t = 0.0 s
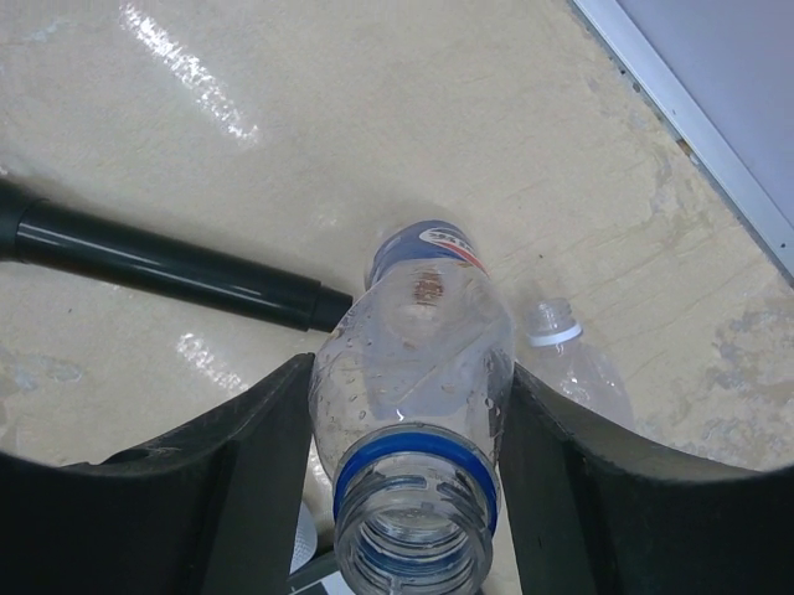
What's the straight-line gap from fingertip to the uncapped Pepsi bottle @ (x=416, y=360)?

roughly 25 millimetres

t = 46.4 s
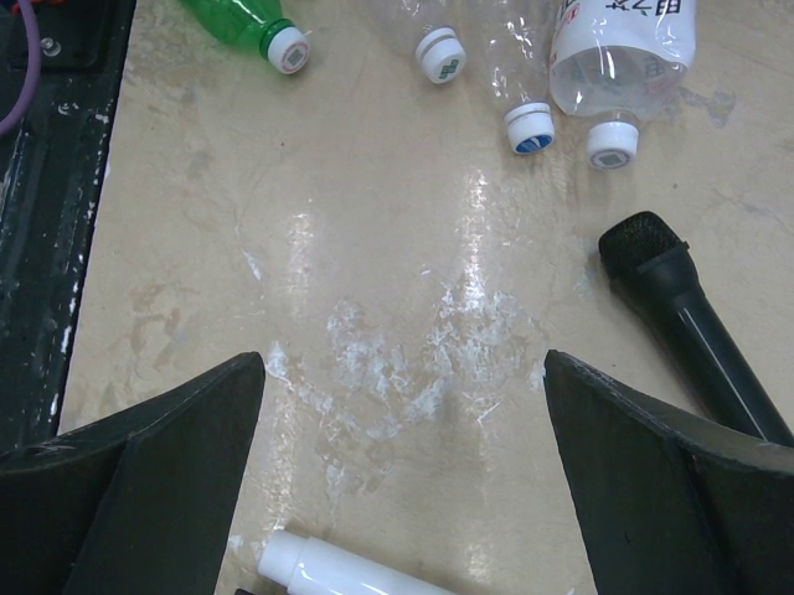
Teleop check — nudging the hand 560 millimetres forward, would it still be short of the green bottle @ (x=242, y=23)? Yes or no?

no

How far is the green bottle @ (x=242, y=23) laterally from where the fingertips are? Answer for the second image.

left: 116 millimetres

